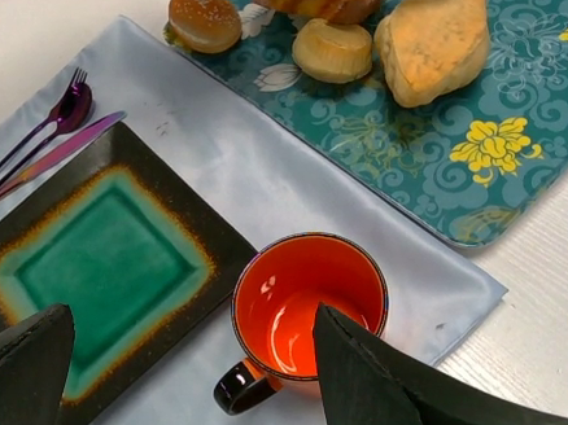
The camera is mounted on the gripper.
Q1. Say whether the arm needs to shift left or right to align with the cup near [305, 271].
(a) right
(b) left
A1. a

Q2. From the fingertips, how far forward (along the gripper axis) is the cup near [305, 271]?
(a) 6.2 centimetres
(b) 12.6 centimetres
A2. b

